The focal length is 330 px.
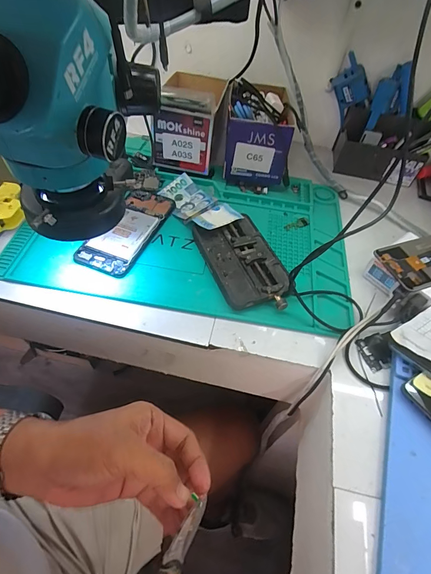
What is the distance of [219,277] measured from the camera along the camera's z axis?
0.412 metres

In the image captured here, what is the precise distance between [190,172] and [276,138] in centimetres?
14.3

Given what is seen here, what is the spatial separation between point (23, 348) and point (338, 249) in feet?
3.486

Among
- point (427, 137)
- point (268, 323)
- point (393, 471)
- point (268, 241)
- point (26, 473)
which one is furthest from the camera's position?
point (427, 137)

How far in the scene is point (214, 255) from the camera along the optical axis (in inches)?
17.26

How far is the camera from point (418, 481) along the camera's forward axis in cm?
30.3

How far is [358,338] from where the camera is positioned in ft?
1.307

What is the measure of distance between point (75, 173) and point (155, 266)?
0.615ft

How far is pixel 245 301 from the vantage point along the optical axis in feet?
1.319

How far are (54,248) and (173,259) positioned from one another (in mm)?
154

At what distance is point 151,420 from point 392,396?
0.249 metres

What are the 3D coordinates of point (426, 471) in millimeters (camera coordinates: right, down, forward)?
(196, 171, 308)

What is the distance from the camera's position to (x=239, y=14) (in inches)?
14.65

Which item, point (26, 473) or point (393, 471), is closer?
point (26, 473)

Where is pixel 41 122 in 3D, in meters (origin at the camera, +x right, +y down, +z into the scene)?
(-0.099, -0.094, 0.188)

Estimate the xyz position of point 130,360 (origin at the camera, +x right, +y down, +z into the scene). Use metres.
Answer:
(-0.117, 0.101, 0.458)

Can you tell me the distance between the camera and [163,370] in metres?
0.456

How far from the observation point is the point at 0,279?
0.400 meters

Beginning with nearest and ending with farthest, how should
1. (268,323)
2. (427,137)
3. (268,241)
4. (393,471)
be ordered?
(393,471) < (268,323) < (268,241) < (427,137)

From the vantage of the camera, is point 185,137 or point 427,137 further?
point 427,137

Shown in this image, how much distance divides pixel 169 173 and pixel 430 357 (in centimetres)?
43.8

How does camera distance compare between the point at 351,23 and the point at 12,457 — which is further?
the point at 351,23

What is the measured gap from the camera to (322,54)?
558 mm
